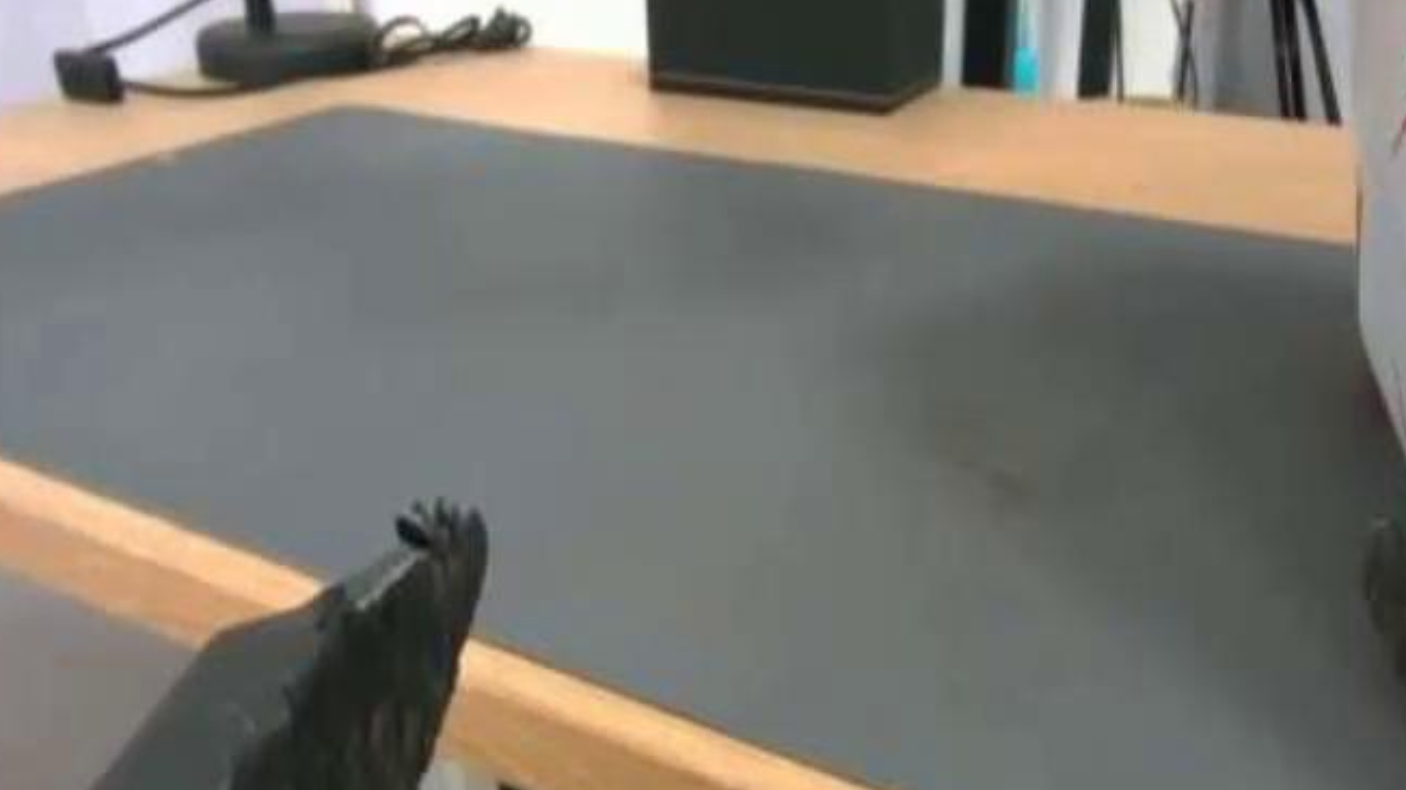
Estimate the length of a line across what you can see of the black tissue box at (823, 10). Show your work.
Real size ≈ 22.5 cm
Edges: (647, 7), (942, 13)
Size in pixels = √((942 − 647)² + (13 − 7)²) = 295 px
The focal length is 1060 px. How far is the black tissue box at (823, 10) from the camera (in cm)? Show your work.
Distance from the camera = focal length × real size / size in pixels = 1060 × 22.5 / 295 = 80.8 cm
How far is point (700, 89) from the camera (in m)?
0.809
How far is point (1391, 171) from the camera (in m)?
0.247
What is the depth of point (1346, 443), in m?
0.367
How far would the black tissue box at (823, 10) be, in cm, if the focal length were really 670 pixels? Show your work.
Distance from the camera = focal length × real size / size in pixels = 670 × 22.5 / 295 = 51.1 cm
